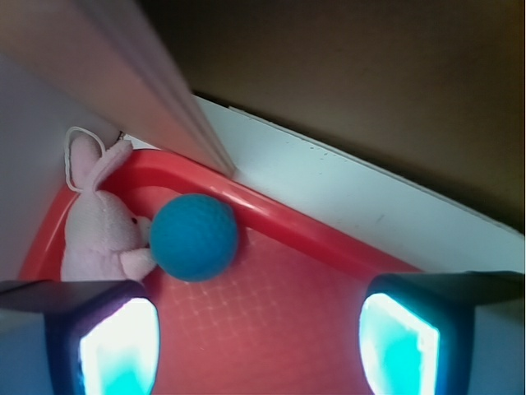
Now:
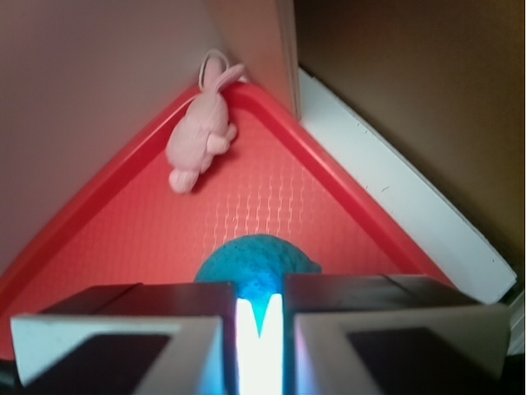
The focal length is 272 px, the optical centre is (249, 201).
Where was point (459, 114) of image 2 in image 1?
[475, 103]
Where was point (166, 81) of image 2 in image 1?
[17, 197]
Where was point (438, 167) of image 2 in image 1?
[438, 169]
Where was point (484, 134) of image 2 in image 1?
[518, 120]
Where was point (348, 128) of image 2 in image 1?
[301, 159]
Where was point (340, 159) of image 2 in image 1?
[309, 203]
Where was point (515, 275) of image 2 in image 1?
out of view
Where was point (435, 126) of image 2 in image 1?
[432, 125]
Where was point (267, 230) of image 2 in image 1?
[255, 345]
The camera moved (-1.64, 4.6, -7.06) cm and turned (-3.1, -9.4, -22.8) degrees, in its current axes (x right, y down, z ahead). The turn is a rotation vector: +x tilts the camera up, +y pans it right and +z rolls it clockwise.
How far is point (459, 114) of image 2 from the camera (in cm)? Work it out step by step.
Same point in image 1: (475, 103)
Lens distortion: too large to triangulate
Depth ≈ 14.3 cm
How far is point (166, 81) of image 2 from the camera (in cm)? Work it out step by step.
Same point in image 1: (17, 197)
Lens distortion: too large to triangulate
Depth ≈ 21.1 cm
